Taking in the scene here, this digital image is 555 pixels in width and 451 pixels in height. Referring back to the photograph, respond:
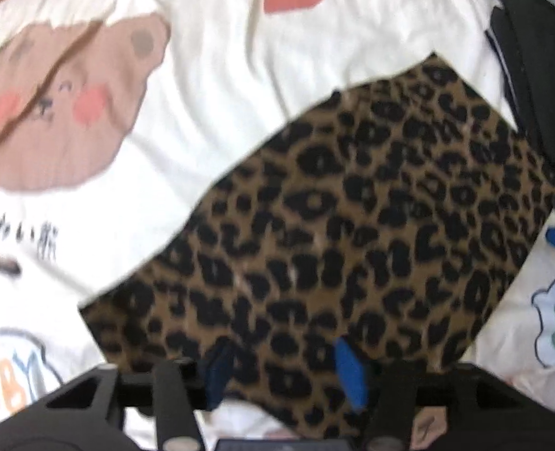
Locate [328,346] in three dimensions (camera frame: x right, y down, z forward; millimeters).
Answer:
(35, 84, 231)

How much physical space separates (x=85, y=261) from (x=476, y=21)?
0.506 m

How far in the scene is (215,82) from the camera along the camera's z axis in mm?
280

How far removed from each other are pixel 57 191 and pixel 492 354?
0.394 m

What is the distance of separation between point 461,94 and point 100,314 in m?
0.374

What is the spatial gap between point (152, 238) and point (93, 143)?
0.331 ft

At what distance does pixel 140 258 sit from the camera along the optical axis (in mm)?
247

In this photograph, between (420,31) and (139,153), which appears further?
(420,31)

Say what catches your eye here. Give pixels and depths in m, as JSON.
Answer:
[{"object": "leopard-print garment", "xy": [358, 214], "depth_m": 0.249}]

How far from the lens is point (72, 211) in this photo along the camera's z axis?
248 millimetres

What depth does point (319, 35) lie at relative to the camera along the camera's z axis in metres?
0.307

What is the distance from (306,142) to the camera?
0.841 ft

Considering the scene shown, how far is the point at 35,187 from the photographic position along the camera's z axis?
24.8 centimetres

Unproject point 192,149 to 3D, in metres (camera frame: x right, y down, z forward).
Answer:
(-0.067, -0.060, 0.265)

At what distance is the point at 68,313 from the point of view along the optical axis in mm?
229

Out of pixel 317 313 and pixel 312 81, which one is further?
pixel 312 81

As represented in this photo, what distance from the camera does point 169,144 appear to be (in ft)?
0.868
